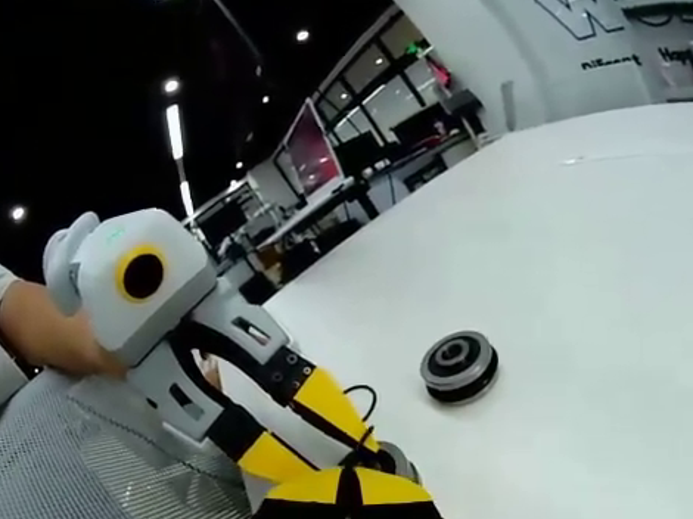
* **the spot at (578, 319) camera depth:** 0.142 m
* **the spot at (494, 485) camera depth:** 0.091 m
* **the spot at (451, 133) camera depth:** 2.305 m
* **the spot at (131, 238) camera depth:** 0.119 m
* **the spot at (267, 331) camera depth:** 0.157 m
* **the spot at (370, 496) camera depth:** 0.071 m
